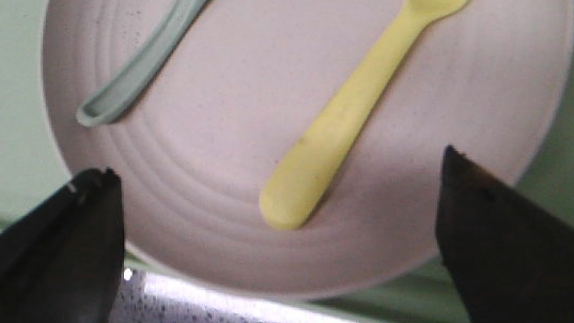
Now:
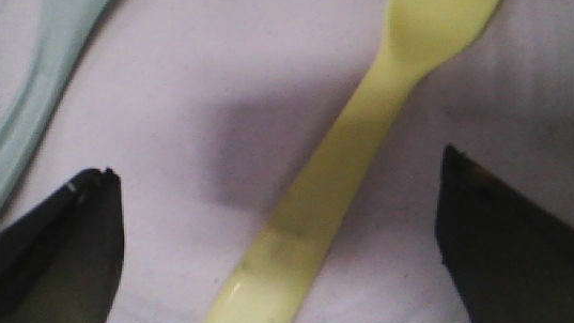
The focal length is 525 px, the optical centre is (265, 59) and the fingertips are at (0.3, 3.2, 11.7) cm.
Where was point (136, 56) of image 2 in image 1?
[239, 11]
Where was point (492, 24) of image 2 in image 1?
out of view
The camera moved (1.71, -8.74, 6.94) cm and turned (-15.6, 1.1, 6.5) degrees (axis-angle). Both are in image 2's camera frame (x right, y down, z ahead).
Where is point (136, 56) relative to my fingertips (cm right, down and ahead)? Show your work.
In image 1: (239, 11)
Lens distortion: small
With the camera's turn undone = (239, 11) rotated by (15.6, -1.1, -6.5) degrees = (213, -136)
Shift in y = -136 - 56 = -192 px
Pixels from centre = -136 - 59 = -195 px
Depth = (focal length * move down - pixels from centre * move ahead) / shift = (525 * (-8.74) - (-195) * 6.94) / (-192) = (-4588.5 - (-1353.3)) / (-192) = -3235.2 / (-192) = 16.8 cm
Right of the camera = (x - centre x) * depth / focal length = (136 - 265) * 16.8 / 525 = -4.1 cm
Down from the camera = (y - centre y) * depth / focal length = (56 - 59) * 16.8 / 525 = -0.1 cm
From the fingertips = (right, down, depth) - fingertips = (-4.1, -0.1, 16.8) - (0.3, 3.2, 11.7) = (-4.4, -3.3, 5.1) cm
Would closing now pinch that exact spot? no
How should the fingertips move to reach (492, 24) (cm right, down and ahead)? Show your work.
In image 1: out of view, so can't triangulate
Estimated depth: about 14.5 cm
Right of the camera = (x - centre x) * depth / focal length = (492 - 265) * 14.5 / 525 = 6.3 cm
Down from the camera = (y - centre y) * depth / focal length = (24 - 59) * 14.5 / 525 = -1.0 cm
From the fingertips = (right, down, depth) - fingertips = (6.3, -1.0, 14.5) - (0.3, 3.2, 11.7) = (6.0, -4.2, 2.8) cm
Would closing now pinch that exact spot? no
